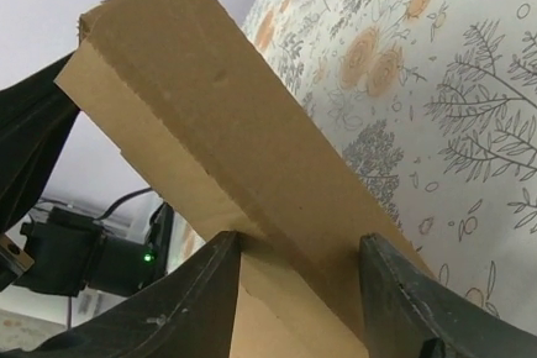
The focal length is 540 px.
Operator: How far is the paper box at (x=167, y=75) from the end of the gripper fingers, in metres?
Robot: Around 0.057 metres to the paper box at (x=167, y=75).
